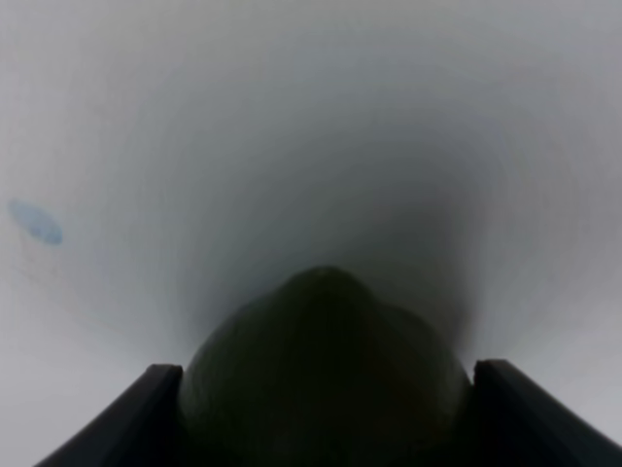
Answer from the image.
* **shallower of the surface at (537, 425) and the surface at (401, 92):** the surface at (537, 425)
* **the surface at (560, 294) camera depth:** 133 millimeters
* **farther-by the surface at (209, 257) vs the surface at (145, 22):** 25 millimeters
* **the surface at (401, 92) → the surface at (537, 425) length:** 60 millimeters
